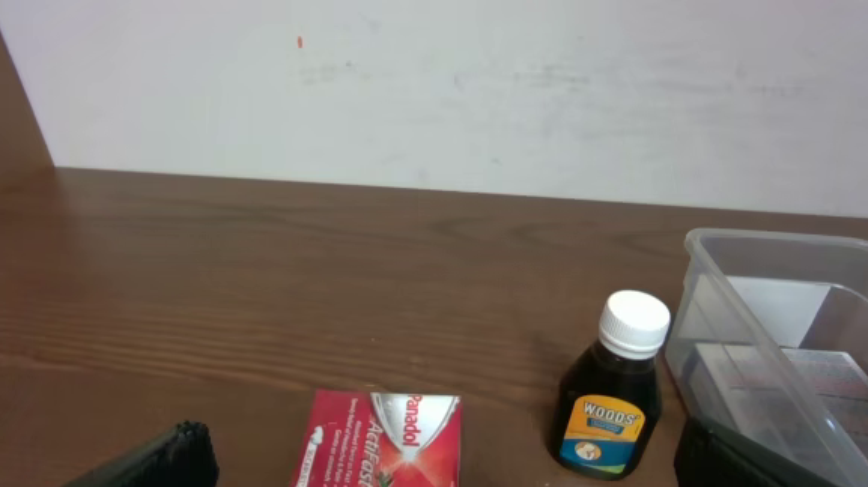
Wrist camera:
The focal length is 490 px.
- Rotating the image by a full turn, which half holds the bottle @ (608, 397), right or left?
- Right.
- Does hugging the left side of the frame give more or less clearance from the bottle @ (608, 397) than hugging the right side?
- More.
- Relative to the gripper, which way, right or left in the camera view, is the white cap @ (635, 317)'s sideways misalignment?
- Right.
